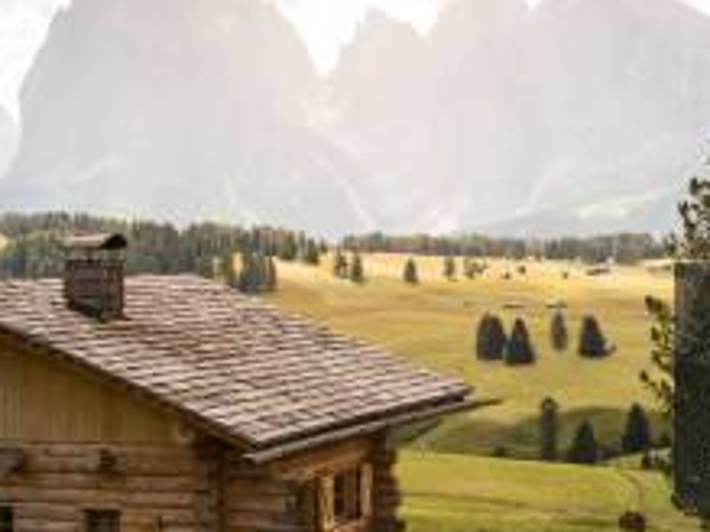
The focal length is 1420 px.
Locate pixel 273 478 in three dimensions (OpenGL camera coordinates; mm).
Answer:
(-1365, -3676, -25289)

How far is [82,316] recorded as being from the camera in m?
27.8

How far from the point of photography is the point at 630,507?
61130 millimetres

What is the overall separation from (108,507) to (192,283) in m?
8.99

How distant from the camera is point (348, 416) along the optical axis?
28256 millimetres

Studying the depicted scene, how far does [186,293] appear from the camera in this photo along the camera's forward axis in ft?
106

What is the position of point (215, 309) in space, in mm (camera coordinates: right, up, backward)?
(-3012, -939, -31793)

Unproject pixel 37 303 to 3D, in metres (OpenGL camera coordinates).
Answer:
(-5.92, -0.67, -27.56)

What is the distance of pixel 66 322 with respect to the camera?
26.8 metres

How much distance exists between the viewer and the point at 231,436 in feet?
78.4

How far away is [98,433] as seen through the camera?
2542 cm

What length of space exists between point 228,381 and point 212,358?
111 centimetres

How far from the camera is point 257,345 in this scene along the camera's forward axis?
30.4m

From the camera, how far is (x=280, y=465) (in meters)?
25.8
